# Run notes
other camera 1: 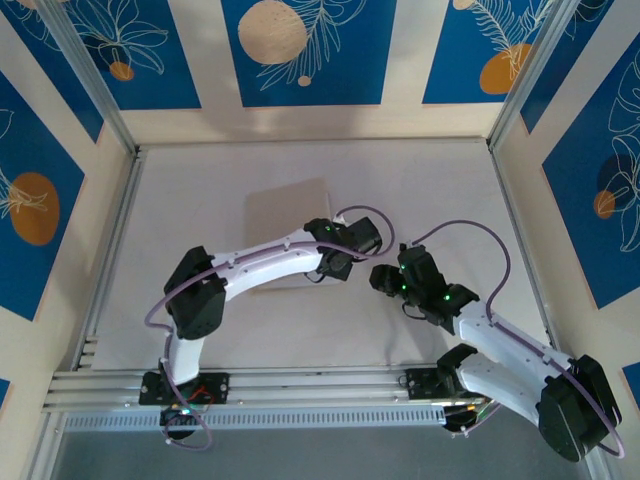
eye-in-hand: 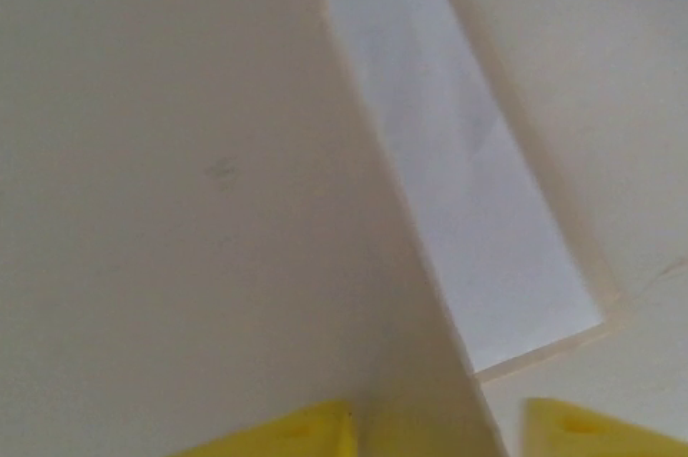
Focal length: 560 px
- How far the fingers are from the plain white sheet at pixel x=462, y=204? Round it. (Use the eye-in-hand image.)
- 4 inches
